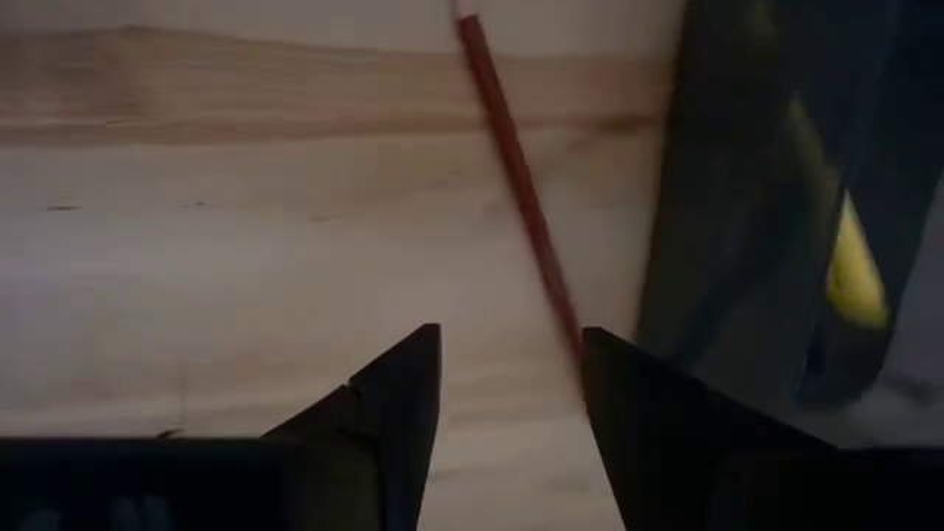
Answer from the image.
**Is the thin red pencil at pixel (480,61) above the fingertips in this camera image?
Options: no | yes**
yes

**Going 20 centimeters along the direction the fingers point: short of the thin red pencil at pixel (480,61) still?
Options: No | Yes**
No

